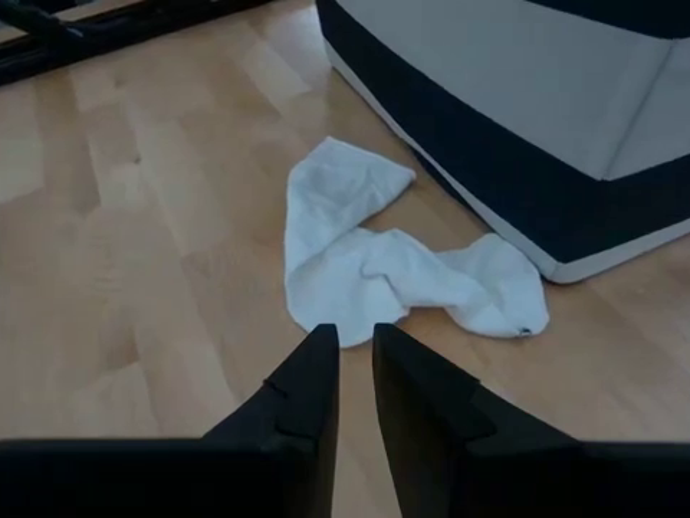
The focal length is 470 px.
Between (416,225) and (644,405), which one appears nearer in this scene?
(644,405)

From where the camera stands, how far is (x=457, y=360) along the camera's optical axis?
10.57 inches

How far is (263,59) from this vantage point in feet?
1.746

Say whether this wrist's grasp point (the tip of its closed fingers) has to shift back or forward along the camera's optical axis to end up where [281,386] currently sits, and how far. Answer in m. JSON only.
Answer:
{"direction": "back", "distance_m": 0.038}

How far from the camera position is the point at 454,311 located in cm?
27.8

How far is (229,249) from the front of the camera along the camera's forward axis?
0.337m

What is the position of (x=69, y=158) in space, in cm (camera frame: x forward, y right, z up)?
(43.1, -26.8, 9.7)

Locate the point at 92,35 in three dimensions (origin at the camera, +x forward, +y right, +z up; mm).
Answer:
(566, -321, 285)

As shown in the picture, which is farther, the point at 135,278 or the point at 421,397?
the point at 135,278

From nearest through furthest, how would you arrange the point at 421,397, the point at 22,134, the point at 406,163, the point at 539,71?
the point at 421,397, the point at 539,71, the point at 406,163, the point at 22,134

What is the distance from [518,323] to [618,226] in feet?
0.239

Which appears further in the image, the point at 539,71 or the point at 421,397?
the point at 539,71

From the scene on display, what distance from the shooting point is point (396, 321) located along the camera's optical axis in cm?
28.0

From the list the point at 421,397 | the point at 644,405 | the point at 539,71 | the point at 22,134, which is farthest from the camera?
the point at 22,134

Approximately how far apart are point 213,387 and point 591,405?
0.668ft

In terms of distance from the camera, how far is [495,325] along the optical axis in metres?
0.271

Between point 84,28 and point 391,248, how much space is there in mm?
541

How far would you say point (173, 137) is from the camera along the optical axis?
1.447 feet

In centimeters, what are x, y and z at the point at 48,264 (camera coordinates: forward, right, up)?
(33.8, -22.8, -0.4)

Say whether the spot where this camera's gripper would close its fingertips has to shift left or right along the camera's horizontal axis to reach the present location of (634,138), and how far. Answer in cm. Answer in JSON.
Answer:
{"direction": "right", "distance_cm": 11.4}

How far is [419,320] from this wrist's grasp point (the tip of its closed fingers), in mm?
184

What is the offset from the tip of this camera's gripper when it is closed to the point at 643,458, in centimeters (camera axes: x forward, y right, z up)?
(-7.4, 2.0, 0.4)

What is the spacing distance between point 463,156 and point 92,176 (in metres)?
0.324

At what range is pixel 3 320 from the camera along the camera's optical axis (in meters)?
0.305

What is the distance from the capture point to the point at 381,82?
0.377 metres

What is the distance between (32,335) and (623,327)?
36.9 centimetres

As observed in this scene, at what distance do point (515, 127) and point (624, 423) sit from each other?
6.21 inches
